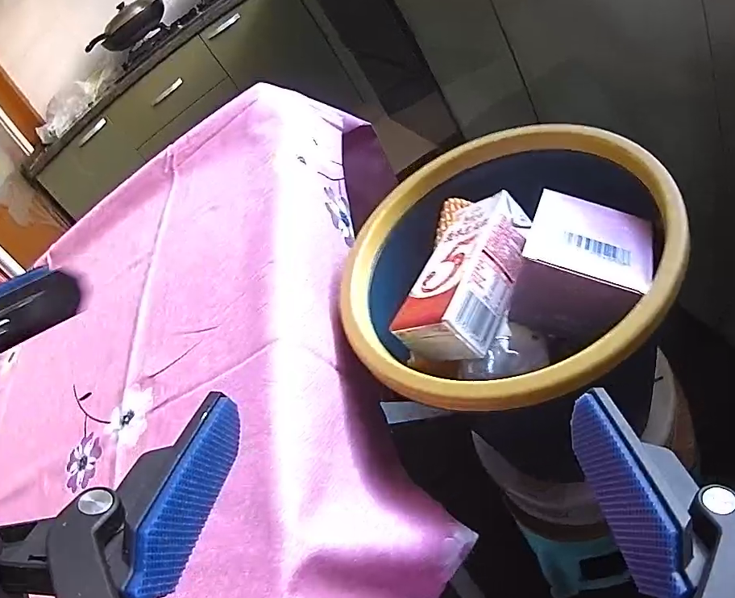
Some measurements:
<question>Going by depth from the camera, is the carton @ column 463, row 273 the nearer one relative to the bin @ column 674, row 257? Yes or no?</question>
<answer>No.</answer>
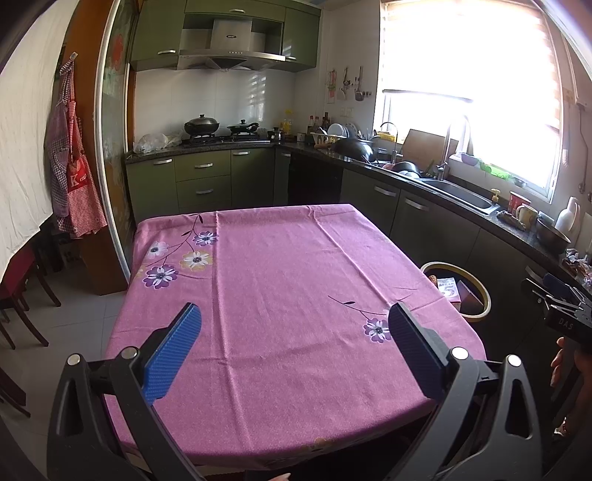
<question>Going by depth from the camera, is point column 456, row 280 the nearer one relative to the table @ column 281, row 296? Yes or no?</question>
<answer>No.</answer>
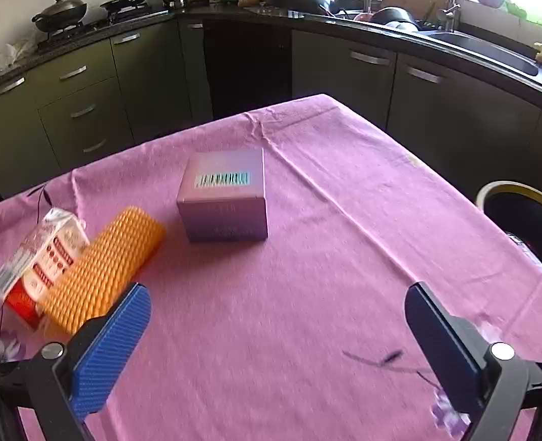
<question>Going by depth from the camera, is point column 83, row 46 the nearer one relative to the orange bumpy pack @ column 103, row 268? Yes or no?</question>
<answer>No.</answer>
